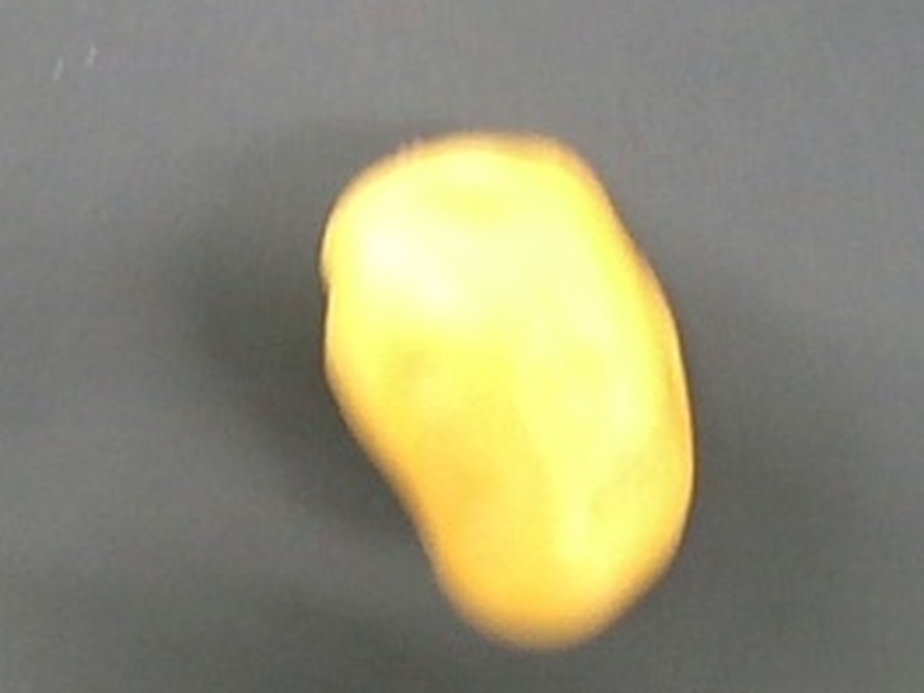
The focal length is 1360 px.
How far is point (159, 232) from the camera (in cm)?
27.2
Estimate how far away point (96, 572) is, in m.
0.287
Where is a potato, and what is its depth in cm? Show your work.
Position in the image: (509, 383)
Endpoints: (388, 155), (642, 594)
Apparent size = sqrt((642 - 388)^2 + (594 - 155)^2) = 507 px
True size: about 8.9 cm
Depth = focal length * true size / apparent size = 1360 * 8.9 / 507 = 23.9 cm
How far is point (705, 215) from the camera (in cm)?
27.2
